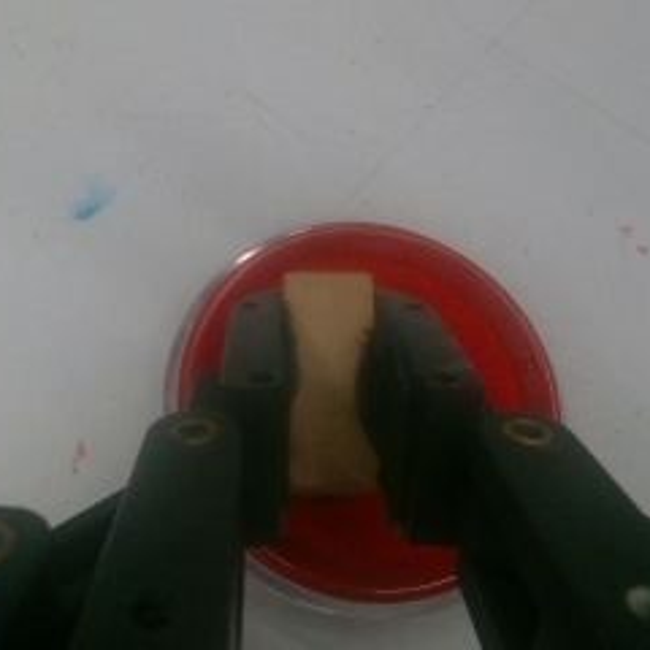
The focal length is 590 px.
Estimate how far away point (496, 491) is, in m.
0.066
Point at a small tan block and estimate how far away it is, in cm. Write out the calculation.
Location: (329, 377)
Edges: (328, 271), (332, 493)
Size in pixels = √((332 - 328)² + (493 - 271)²) = 222 px
True size ≈ 3.7 cm
Distance = focal length · true size / size in pixels = 590 · 3.7 / 222 = 9.8 cm
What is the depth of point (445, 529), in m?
0.081
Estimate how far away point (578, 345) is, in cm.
14.0
